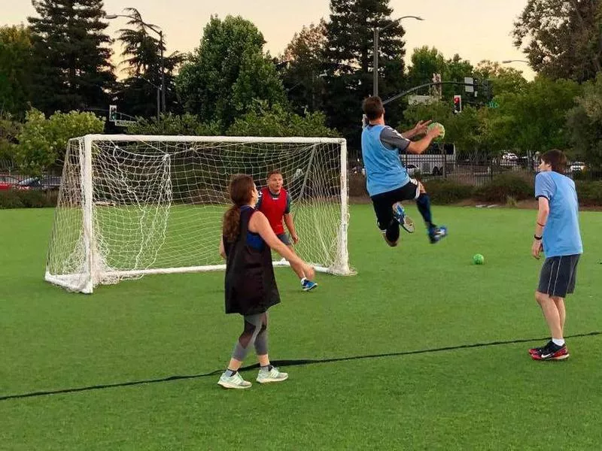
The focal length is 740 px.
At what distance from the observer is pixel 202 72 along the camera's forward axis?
170 ft

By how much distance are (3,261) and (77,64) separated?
55512 millimetres

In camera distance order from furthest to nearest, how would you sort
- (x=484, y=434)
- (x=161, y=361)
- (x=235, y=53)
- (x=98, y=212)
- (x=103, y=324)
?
1. (x=235, y=53)
2. (x=98, y=212)
3. (x=103, y=324)
4. (x=161, y=361)
5. (x=484, y=434)

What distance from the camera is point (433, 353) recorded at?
7.17 m

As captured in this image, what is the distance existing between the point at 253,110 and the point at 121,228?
26979 mm

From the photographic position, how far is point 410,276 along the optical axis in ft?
41.3

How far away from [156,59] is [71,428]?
6547cm

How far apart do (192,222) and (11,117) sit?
142 ft

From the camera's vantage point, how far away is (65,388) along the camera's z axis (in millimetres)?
6117

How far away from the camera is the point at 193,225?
21.9 m

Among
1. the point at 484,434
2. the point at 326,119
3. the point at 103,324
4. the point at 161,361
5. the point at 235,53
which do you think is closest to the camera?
the point at 484,434

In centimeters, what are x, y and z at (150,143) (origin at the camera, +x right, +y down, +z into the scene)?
(-408, -222, 2003)

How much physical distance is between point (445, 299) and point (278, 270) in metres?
4.63

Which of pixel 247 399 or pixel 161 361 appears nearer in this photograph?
pixel 247 399

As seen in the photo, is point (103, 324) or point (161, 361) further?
point (103, 324)

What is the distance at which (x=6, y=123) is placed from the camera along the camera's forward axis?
5072 centimetres

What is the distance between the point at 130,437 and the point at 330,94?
5778cm

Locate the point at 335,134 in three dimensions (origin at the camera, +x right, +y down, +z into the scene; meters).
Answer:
(1.80, -4.67, 37.94)

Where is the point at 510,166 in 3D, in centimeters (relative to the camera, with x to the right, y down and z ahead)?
(1156, -326, 4066)

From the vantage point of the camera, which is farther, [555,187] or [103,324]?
[103,324]

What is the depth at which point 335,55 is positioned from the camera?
61844 mm

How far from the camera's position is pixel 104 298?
10867 millimetres

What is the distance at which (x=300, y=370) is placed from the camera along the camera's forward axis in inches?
262
